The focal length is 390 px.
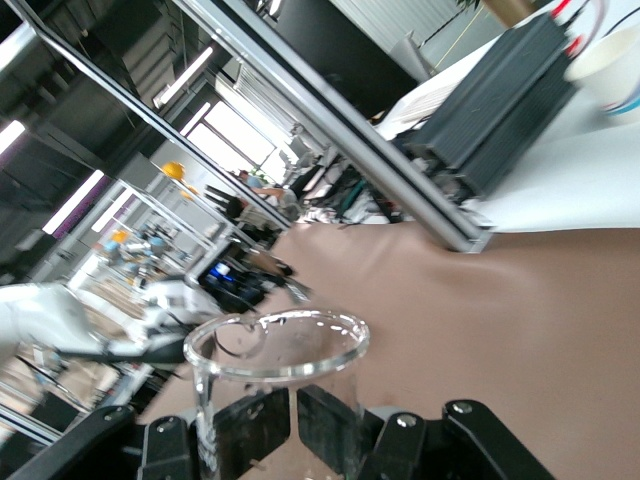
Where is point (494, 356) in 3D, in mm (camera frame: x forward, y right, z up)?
(364, 163, -109)

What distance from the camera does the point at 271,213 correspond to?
5.232 feet

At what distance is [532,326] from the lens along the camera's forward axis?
35.2 cm

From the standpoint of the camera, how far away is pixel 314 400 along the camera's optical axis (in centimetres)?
10.1

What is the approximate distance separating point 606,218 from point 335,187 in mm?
938

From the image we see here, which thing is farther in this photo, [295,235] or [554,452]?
[295,235]

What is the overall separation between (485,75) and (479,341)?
0.390 metres

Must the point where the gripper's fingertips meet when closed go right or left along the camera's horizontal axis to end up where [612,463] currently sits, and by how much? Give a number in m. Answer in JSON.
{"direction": "right", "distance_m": 0.193}

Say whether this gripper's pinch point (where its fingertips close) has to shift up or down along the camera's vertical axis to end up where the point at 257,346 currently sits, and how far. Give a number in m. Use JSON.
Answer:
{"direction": "up", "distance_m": 0.025}

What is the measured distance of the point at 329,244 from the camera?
103.2cm

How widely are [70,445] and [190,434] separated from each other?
2.9 centimetres

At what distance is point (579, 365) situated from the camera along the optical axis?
29.6cm

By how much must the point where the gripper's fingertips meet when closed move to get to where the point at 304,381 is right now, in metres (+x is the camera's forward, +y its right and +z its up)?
(-0.064, 0.006, 0.024)

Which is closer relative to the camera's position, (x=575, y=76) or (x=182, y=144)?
(x=575, y=76)

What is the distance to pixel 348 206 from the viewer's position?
1114mm

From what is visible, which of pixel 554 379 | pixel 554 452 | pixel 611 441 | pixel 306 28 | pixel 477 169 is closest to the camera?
pixel 611 441

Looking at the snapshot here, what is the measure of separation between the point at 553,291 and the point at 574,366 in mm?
81

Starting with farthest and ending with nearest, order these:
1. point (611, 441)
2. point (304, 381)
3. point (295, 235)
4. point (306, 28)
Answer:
point (295, 235) > point (306, 28) > point (611, 441) > point (304, 381)

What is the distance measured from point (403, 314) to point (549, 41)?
1.427ft

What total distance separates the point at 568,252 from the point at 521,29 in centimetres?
38.2

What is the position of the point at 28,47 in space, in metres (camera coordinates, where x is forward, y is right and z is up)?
(1.347, -1.030, 0.682)

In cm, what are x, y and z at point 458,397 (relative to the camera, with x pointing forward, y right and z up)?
(36.5, 12.9, -14.8)

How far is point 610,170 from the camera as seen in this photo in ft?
1.365

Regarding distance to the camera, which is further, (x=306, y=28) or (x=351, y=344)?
(x=306, y=28)

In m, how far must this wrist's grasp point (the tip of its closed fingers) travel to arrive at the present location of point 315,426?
0.065

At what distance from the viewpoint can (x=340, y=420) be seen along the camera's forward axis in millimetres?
104

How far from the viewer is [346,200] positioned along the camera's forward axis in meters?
1.125
